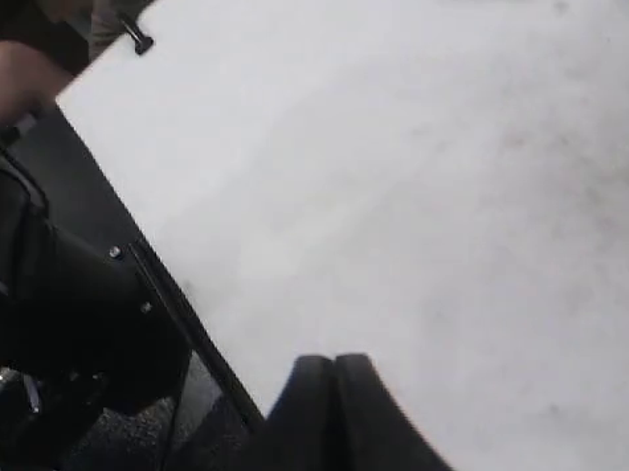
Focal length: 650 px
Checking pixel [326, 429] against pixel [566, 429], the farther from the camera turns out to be pixel [566, 429].
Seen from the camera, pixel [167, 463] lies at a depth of 41.1 cm.
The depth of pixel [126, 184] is 57.9 cm.
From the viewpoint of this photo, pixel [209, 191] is 52.3 cm away.
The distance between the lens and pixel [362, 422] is 9.2 cm.
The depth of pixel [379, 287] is 40.4 cm.
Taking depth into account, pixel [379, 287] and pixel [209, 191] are 18.5 cm apart.
